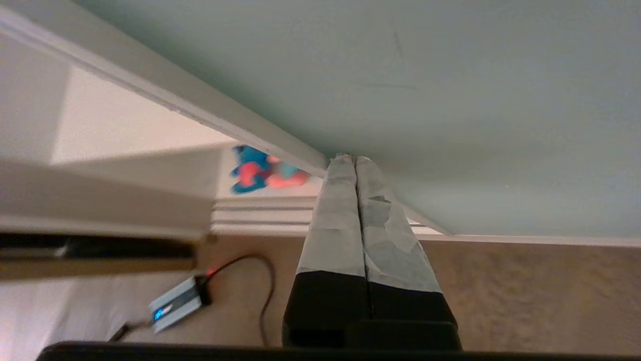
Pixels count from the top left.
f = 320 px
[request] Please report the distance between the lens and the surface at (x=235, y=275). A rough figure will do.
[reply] Roughly 1.05 m.
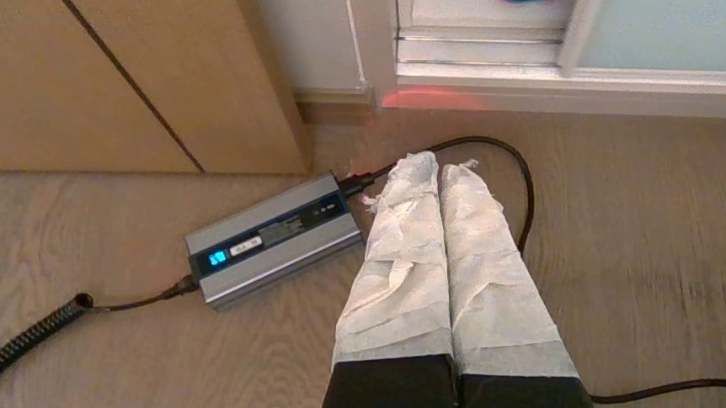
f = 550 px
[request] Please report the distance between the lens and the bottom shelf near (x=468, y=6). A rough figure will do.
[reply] Roughly 0.84 m.
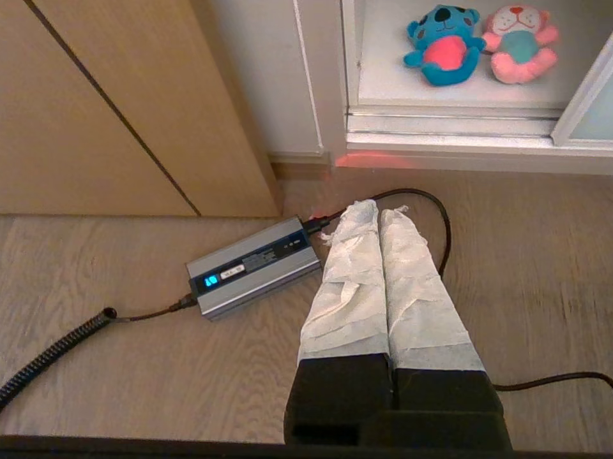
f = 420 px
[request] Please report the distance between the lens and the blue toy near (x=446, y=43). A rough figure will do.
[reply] Roughly 0.78 m.
